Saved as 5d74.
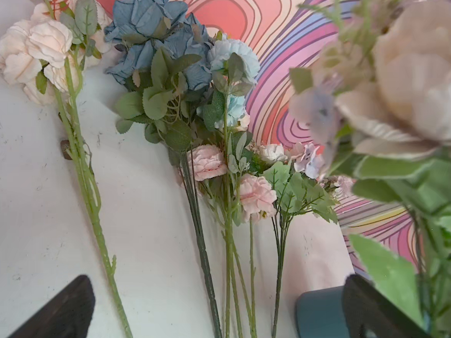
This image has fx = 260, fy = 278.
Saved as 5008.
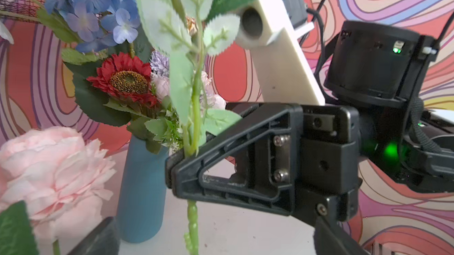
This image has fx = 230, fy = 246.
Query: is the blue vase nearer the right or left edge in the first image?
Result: right
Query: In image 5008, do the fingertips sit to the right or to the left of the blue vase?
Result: right
